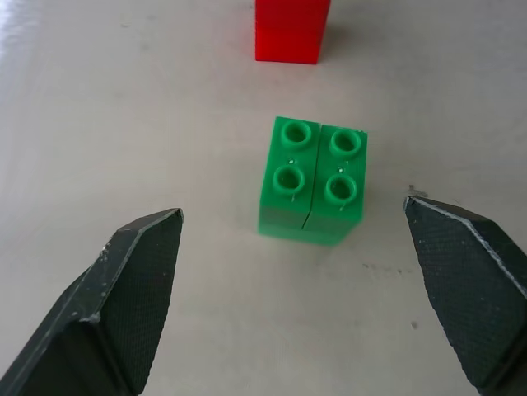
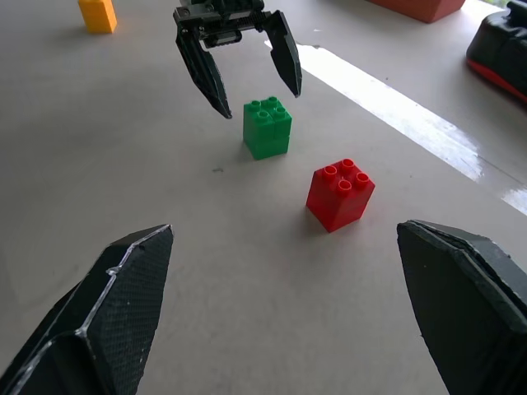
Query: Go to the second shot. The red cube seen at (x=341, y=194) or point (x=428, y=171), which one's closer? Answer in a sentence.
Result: The nearer one is the red cube seen at (x=341, y=194).
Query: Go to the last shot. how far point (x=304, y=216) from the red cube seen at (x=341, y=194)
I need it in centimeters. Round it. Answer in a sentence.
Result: My estimate is 4 cm.
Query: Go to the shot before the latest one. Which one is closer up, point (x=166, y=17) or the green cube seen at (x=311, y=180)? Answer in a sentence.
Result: The closer one is the green cube seen at (x=311, y=180).
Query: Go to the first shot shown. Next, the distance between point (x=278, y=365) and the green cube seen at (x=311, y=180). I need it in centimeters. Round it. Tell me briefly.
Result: Around 6 cm, point to point.
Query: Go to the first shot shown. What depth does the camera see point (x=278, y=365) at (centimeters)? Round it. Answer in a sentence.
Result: It's about 11 cm away.
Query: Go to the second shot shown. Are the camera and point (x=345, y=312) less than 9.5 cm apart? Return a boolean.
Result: False
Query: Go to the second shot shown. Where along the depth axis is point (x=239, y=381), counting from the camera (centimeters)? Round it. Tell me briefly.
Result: Roughly 16 cm.
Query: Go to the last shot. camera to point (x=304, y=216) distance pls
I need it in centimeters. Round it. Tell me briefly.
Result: Somewhere near 23 cm.
